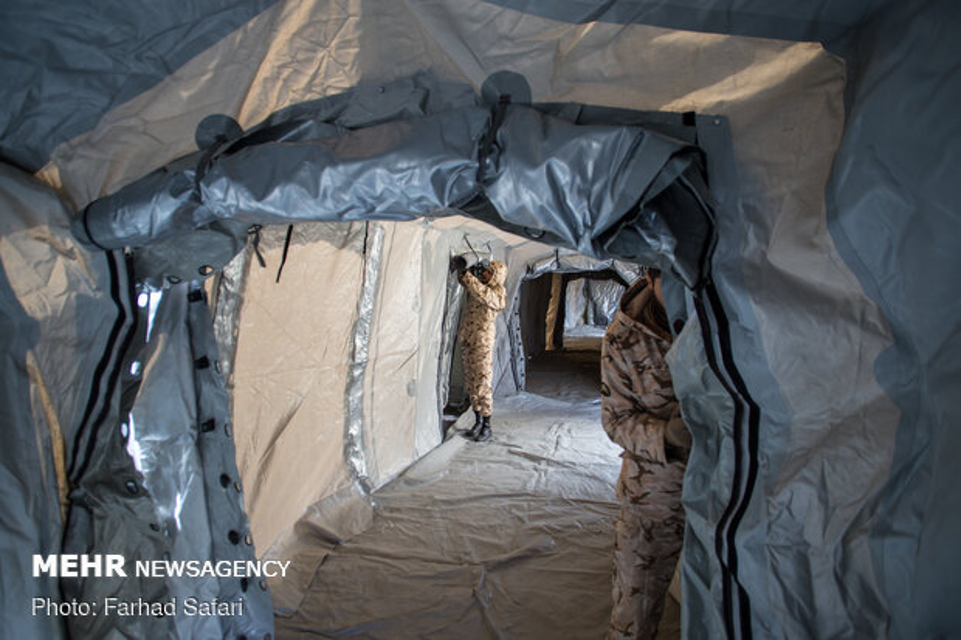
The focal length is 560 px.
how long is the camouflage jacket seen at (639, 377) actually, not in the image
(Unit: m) 0.76 m
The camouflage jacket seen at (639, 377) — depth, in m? 2.40 m
